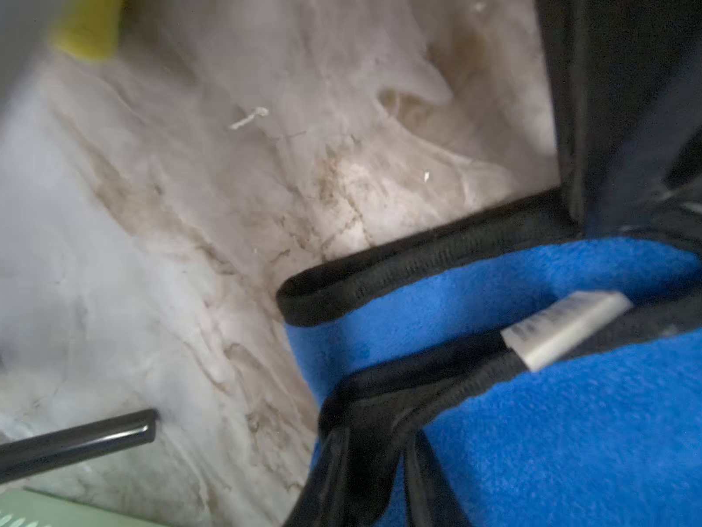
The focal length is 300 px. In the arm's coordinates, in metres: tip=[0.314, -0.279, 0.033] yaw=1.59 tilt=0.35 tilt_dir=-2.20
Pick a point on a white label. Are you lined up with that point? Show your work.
White label: at (546, 335)
Going straight down, the gripper lands at: (380, 437)
Gap right in the picture ~ 0.046 m
Gap up in the picture ~ 0.036 m
Picture right, in the arm's axes = (cos(yaw), sin(yaw)) = (cos(1.59), sin(1.59)) = (-0.019, 1.000)
Picture up, in the arm's axes = (-sin(yaw), cos(yaw)) = (-1.000, -0.019)
Move = gap right * picture right + gap up * picture up = 0.046 * (-0.019, 1.000) + 0.036 * (-1.000, -0.019) = (-0.037, 0.045) m
Target = tip + move = (0.314, -0.279) + (-0.037, 0.045) = (0.277, -0.234) m
Length of the move = sqrt((-0.037)**2 + 0.045**2) = 0.058 m
Lined up (within 0.02 m)? 0.058 >= 0.02, so no
